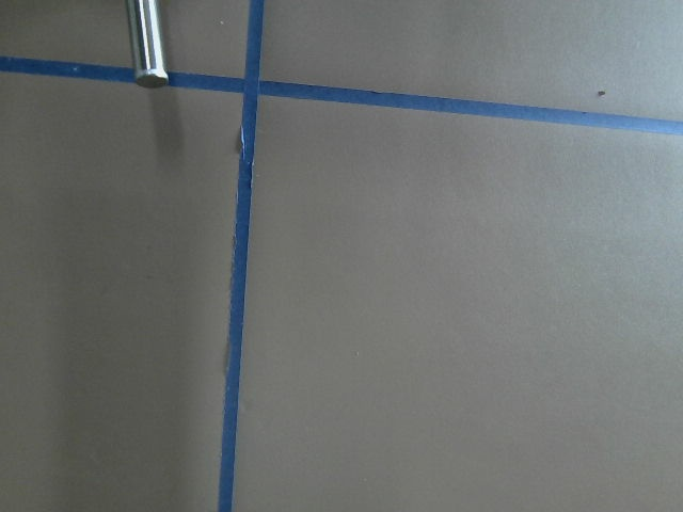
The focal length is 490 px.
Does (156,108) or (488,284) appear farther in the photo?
(488,284)

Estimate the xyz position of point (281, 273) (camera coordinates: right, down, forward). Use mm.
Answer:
(-44, 14, 354)

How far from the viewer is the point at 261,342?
1.167 feet

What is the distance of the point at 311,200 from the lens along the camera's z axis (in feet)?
1.160

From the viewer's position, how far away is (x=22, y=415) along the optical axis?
342mm

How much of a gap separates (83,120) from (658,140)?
421mm

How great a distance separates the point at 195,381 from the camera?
352 millimetres

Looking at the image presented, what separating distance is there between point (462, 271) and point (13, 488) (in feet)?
1.165

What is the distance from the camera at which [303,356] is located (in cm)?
35.9

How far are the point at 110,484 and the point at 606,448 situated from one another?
0.375 meters

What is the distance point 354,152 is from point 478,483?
268 mm

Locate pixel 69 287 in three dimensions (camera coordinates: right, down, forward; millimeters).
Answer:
(-189, 23, 341)

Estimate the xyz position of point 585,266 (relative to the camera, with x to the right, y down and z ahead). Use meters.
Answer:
(0.185, 0.009, 0.377)

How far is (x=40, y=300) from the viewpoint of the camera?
0.339 m

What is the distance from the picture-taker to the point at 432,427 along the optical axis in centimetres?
37.1

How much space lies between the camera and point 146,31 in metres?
0.284

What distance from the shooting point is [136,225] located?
0.343 metres

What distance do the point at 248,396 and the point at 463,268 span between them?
7.23 inches

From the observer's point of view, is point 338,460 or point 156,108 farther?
point 338,460

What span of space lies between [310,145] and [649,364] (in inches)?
12.31
